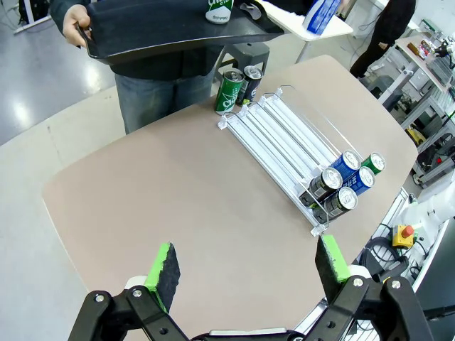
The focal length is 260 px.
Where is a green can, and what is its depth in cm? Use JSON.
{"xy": [232, 77], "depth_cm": 59.6}
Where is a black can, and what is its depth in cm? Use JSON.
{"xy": [253, 74], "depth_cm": 64.1}
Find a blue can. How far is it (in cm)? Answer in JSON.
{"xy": [362, 180], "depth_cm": 52.3}
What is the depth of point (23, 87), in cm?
155.3
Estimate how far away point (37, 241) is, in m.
1.14
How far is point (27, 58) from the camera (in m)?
1.70
